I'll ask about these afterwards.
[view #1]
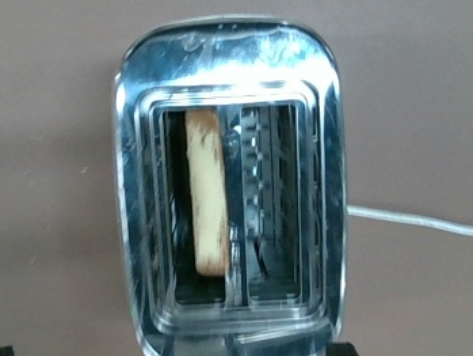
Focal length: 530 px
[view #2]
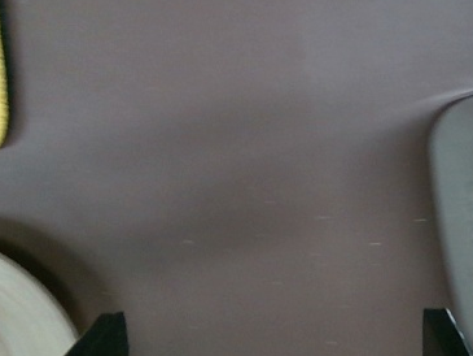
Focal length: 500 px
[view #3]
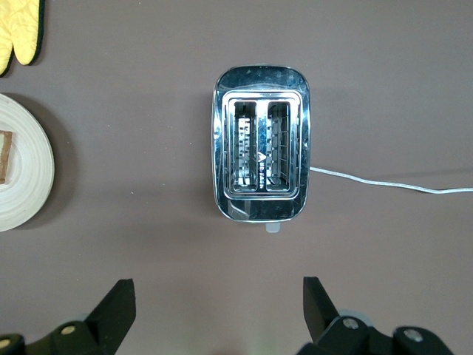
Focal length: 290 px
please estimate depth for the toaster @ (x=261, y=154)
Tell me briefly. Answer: 450 mm from the camera.
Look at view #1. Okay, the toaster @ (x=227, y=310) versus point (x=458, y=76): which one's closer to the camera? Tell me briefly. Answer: Pretty sure it's the toaster @ (x=227, y=310).
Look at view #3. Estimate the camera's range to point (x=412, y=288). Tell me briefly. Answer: Approximately 668 mm.
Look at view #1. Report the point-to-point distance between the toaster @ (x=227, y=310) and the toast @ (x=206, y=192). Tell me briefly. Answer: ~86 mm
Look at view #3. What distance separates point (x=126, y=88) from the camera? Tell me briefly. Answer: Somewhere near 615 mm.
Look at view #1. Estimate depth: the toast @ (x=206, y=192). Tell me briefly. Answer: It's about 349 mm away.
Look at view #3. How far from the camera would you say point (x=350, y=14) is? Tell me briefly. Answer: I'd estimate 595 mm.
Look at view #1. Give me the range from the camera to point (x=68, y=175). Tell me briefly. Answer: The camera is 524 mm from point (x=68, y=175).
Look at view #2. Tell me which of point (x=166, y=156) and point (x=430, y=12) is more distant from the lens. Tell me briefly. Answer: Point (x=166, y=156) is further away.
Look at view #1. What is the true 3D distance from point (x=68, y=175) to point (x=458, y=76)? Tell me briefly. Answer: roughly 404 mm
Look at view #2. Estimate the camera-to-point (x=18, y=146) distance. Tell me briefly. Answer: 523 mm or so.
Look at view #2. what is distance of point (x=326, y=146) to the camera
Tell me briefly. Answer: Close to 470 mm.
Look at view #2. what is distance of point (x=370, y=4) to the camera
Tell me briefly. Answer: Close to 439 mm.
